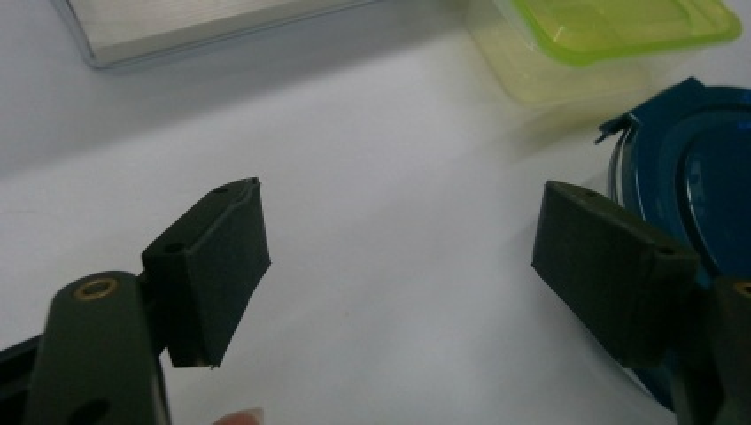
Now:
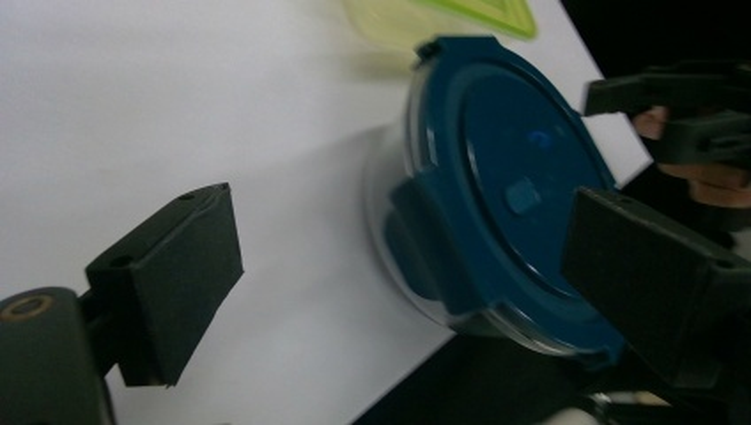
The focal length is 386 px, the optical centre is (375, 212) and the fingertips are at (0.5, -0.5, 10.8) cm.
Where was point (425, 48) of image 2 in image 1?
[611, 123]
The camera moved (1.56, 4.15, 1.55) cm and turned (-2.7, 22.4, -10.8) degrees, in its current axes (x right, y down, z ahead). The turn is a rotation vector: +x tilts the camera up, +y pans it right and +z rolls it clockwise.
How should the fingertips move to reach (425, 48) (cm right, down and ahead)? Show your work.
Match in image 1: (611, 123)
Lens distortion: small
With the camera's turn undone = (611, 123) rotated by (2.7, -22.4, 10.8) degrees = (450, 144)
Parallax in y = 144 - 48 = 96 px
Pixels from centre = 144 - 212 = -68 px
Depth = (focal length · move down - pixels from centre · move ahead) / parallax = (386 · 4.15 - (-68) · 1.55) / 96 = (1601.9 - (-105.4)) / 96 = 1707.3 / 96 = 17.8 cm
Right of the camera = (x - centre x) · depth / focal length = (425 - 375) · 17.8 / 386 = 2.3 cm
Down from the camera = (y - centre y) · depth / focal length = (48 - 212) · 17.8 / 386 = -7.6 cm
Offset = (right, down, depth) - fingertips = (2.3, -7.6, 17.8) - (0.5, -0.5, 10.8) = (1.8, -7.1, 7.0) cm
Between the fingers? no
